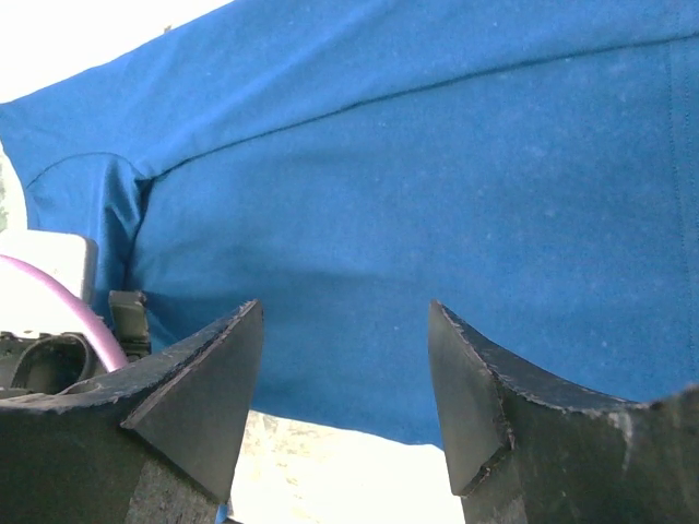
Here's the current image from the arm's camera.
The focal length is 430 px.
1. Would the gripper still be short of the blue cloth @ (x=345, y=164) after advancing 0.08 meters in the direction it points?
Yes
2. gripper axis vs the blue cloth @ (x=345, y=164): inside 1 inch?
No
